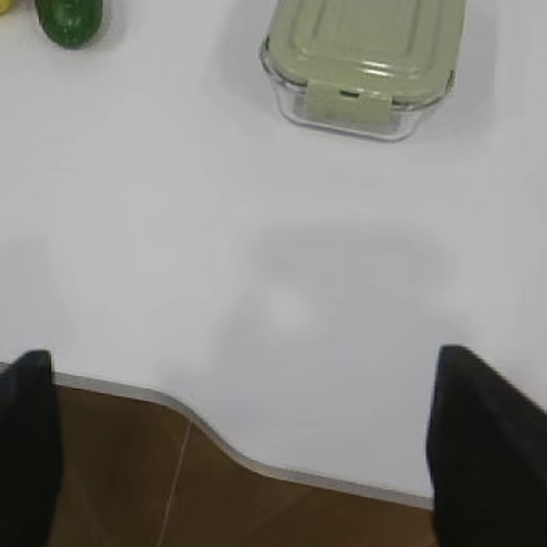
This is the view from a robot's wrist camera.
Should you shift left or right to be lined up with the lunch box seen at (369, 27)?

Should be right.

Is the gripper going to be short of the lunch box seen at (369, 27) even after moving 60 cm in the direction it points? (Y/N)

N

